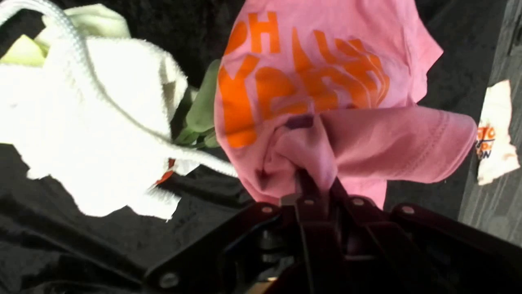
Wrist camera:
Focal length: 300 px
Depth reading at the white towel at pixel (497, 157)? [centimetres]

134.7 centimeters.

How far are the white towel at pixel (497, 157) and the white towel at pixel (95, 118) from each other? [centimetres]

161.7 centimeters.

